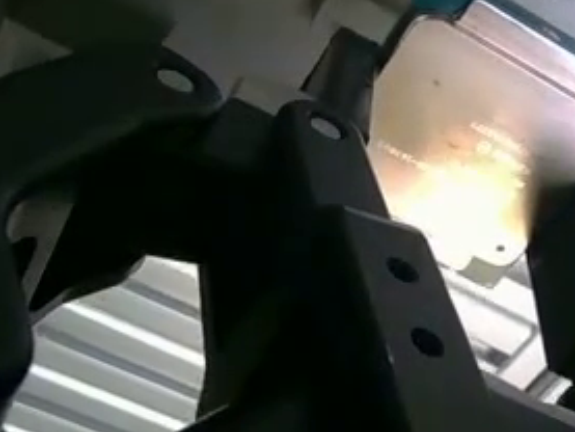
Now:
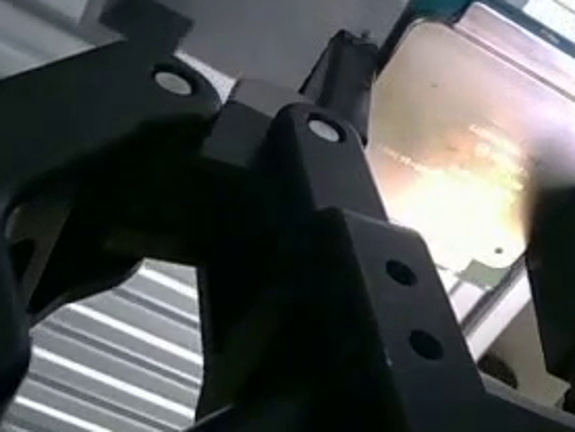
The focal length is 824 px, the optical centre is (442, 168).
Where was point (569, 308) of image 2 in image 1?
on the gripper
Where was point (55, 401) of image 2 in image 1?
out of view
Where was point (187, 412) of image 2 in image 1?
out of view
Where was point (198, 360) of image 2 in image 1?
out of view
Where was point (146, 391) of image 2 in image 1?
out of view
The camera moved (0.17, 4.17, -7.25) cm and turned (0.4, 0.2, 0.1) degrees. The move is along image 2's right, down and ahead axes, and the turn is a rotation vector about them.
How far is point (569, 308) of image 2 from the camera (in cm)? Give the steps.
In image 1: it moves with the camera, so can't triangulate
Depth ~ 13.1 cm
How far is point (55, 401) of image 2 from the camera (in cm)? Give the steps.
In image 1: out of view, so can't triangulate
Depth ~ 44.2 cm
